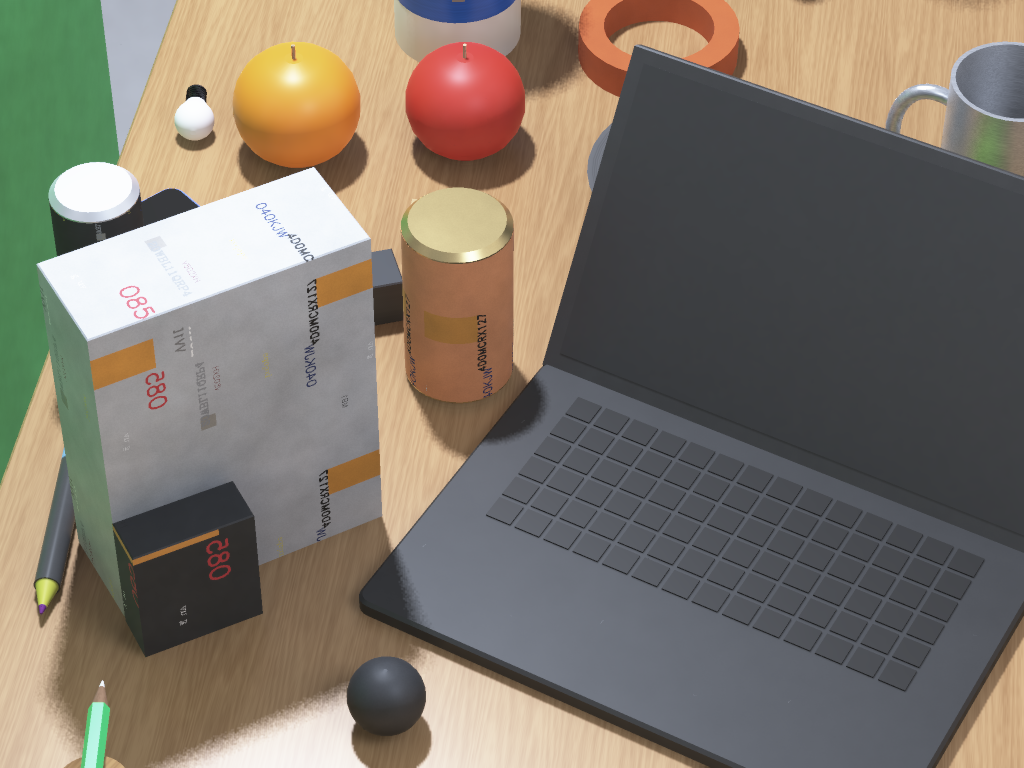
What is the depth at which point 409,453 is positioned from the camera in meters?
1.688

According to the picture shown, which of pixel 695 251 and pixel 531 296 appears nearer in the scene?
pixel 695 251

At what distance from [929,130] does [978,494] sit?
36.7 cm

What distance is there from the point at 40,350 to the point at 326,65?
2.843 ft

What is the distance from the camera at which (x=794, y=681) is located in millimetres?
1548

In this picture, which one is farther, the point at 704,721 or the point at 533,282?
the point at 533,282

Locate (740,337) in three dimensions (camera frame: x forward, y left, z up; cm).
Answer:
(167.0, -13.4, 2.7)

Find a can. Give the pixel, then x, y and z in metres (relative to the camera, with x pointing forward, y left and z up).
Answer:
(458, 294), at (1.650, 0.031, 0.052)

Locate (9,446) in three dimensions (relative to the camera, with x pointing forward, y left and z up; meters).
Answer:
(2.549, 0.451, -0.056)

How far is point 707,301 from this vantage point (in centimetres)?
167.5

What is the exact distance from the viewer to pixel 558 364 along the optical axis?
5.649 ft

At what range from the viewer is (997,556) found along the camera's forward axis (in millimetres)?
1614

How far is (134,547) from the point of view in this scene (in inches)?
59.94

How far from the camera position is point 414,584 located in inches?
62.89

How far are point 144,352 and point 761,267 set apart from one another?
15.34 inches

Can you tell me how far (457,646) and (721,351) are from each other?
0.250m

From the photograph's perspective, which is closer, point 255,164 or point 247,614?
point 247,614

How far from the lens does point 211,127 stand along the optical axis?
1886mm

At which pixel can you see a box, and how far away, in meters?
(221,367), 1.504 meters
